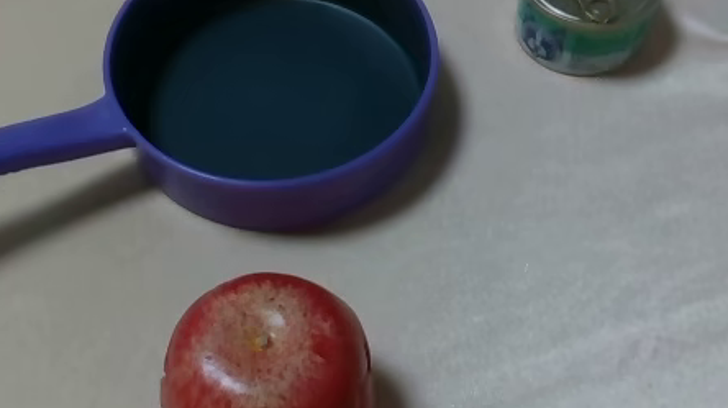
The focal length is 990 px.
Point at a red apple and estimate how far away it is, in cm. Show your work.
Location: (269, 387)
Edges: (161, 394), (373, 394)
Size in pixels = 373 - 161 = 212 px
True size: about 7.1 cm
Distance from the camera = focal length * true size / size in pixels = 990 * 7.1 / 212 = 33.2 cm
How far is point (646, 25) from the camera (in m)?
0.457
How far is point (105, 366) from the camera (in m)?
0.398
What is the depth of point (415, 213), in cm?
43.3
